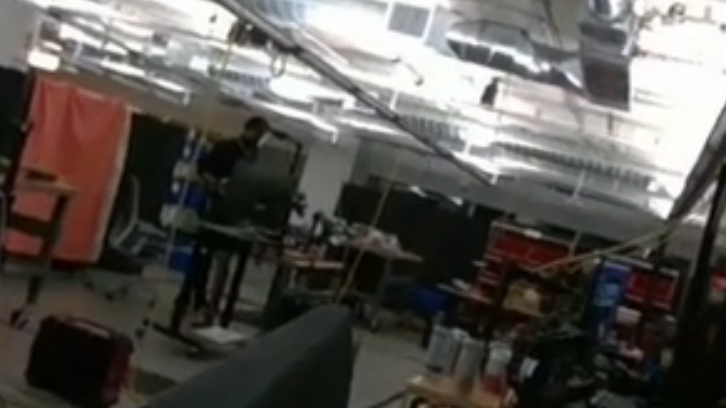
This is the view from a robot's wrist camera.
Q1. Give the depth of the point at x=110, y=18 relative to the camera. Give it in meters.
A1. About 5.888m.

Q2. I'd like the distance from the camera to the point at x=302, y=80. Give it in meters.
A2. About 5.858m.

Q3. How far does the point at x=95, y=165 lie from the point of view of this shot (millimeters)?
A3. About 5928mm.

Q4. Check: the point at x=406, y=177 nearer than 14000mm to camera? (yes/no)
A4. Yes.

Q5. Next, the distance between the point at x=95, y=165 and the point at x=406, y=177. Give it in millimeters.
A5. About 2120mm.

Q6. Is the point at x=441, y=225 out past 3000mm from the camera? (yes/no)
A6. Yes.

